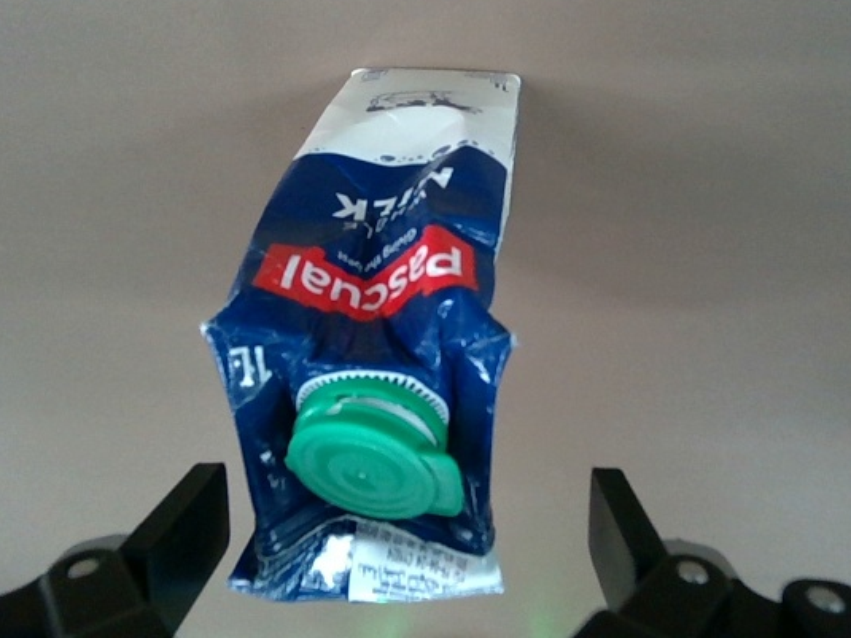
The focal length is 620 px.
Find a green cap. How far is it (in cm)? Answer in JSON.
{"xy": [374, 454], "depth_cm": 11.2}
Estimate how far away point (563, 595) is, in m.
0.473
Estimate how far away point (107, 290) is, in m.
0.346
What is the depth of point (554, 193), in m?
0.297
